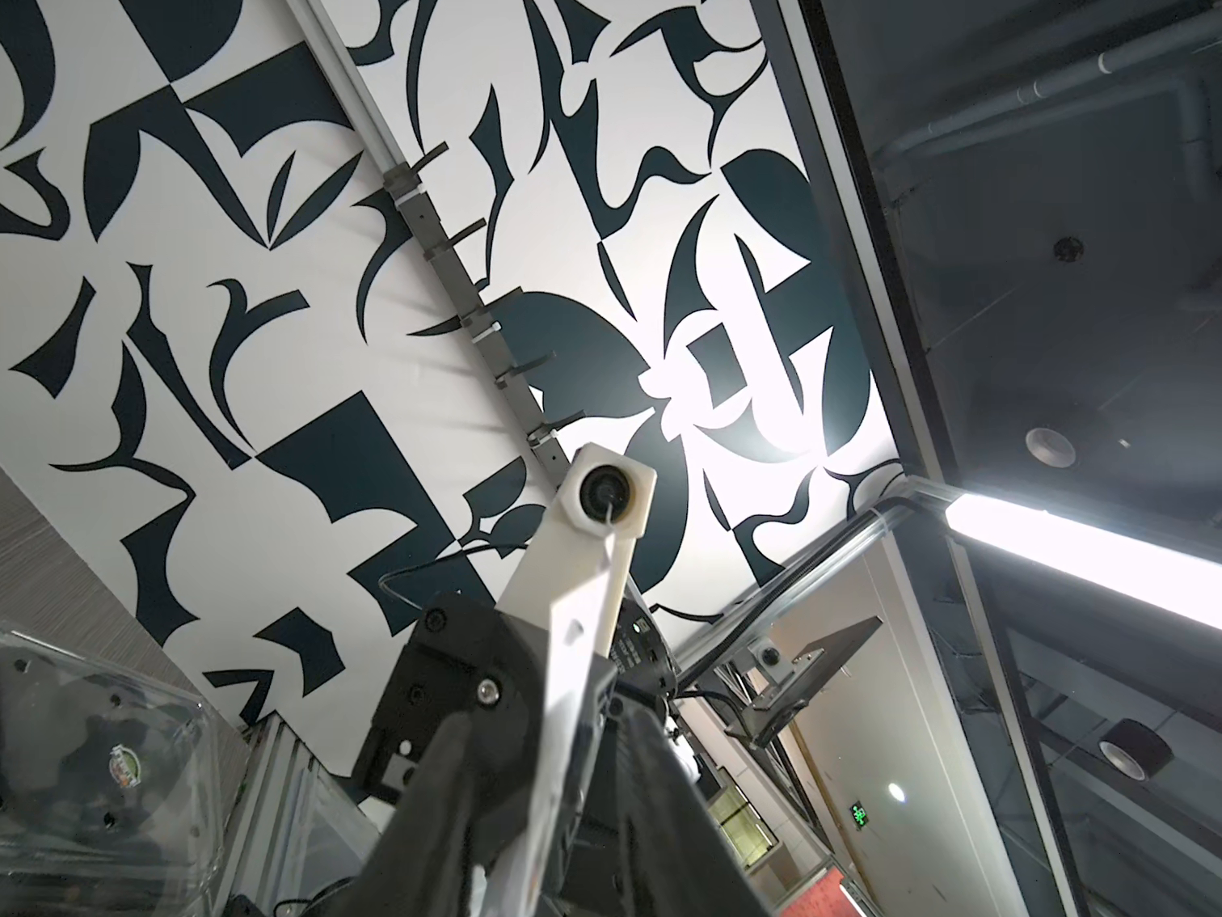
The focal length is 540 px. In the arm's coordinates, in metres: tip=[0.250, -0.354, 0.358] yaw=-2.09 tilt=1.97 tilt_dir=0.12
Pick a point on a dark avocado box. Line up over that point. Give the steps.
Dark avocado box: at (27, 775)
Where the gripper would land: (540, 743)
Offset right in the image ~ -0.107 m
Offset up in the image ~ 0.207 m, ignoring height (the point only appears below the landing spot because of the viewpoint)
Image right, in the arm's axes = (cos(yaw), sin(yaw)) = (cos(-2.09), sin(-2.09)) = (-0.496, -0.868)
Image up, in the arm's axes = (-sin(yaw), cos(yaw)) = (0.868, -0.496)
Move = offset right * image right + offset up * image up = -0.107 * (-0.496, -0.868) + 0.207 * (0.868, -0.496) = (0.233, -0.010) m
New position = tip + move = (0.250, -0.354) + (0.233, -0.010) = (0.483, -0.364) m
Distance to move = sqrt(0.233**2 + (-0.010)**2) = 0.233 m
Lined up before moving (within 0.02 m)? 0.233 >= 0.02, so no
